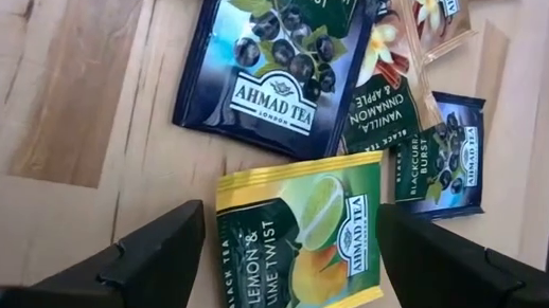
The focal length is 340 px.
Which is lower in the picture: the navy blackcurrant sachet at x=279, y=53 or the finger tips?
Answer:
the finger tips
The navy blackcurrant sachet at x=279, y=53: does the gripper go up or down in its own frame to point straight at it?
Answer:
up
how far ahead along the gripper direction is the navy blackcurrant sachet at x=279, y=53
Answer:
approx. 24 mm
